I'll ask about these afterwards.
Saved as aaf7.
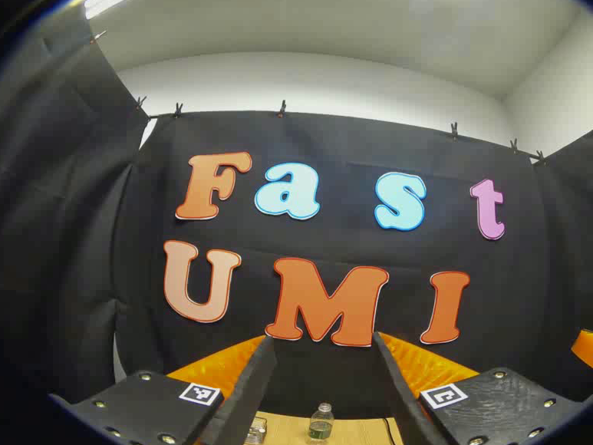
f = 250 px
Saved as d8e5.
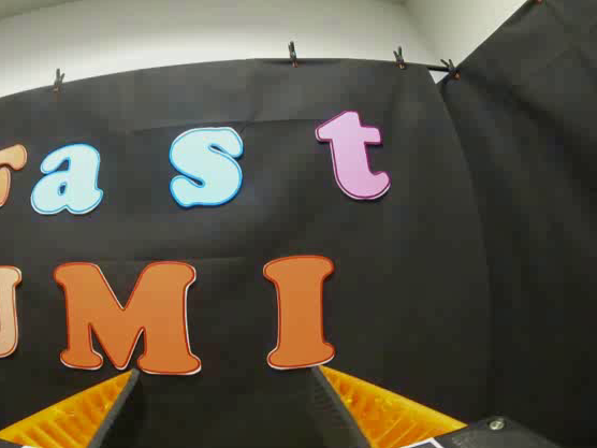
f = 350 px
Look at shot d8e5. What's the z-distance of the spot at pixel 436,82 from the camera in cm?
Roughly 106.8 centimetres.

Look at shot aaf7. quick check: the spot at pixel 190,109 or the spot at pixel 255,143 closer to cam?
Closer: the spot at pixel 255,143

